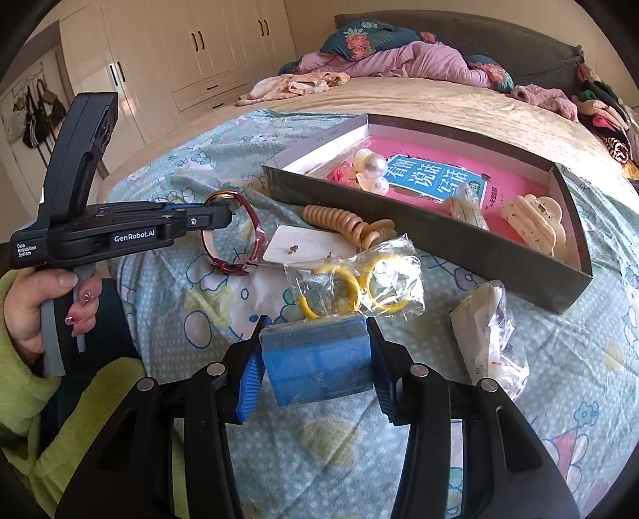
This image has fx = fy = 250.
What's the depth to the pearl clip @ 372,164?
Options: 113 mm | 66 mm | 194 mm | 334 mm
194 mm

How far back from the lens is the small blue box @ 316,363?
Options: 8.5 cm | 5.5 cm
8.5 cm

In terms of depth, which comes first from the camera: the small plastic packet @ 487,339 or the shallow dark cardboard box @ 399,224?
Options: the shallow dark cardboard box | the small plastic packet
the small plastic packet

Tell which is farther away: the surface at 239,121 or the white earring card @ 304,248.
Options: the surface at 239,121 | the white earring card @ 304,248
the surface at 239,121

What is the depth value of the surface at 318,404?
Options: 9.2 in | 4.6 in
4.6 in

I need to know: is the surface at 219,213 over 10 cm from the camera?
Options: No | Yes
Yes

